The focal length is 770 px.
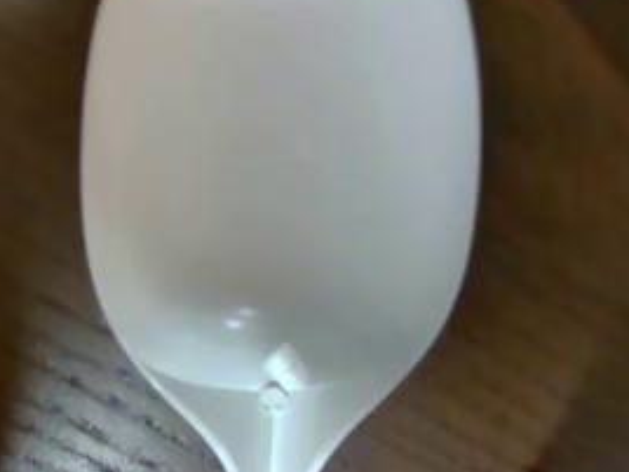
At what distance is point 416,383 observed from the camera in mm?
87

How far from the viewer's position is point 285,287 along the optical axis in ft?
0.26

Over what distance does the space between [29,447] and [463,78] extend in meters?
0.06

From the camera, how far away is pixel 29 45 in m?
0.07

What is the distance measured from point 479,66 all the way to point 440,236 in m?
0.02

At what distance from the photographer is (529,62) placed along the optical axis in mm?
74

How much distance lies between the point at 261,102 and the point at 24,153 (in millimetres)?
23

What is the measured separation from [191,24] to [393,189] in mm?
25

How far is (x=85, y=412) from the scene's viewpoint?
3.29 inches

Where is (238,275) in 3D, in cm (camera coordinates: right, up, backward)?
(-0.8, -0.4, -7.8)

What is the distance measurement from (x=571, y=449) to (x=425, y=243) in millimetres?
34

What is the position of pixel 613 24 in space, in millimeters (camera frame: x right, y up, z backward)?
(27, 19, -74)

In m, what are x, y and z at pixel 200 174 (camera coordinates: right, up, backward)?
(-0.011, 0.006, -0.074)

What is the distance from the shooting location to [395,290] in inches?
3.21

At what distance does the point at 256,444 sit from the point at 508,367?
29mm

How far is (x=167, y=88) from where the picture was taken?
0.07 m

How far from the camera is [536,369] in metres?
0.09

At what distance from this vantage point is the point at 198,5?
0.223 feet
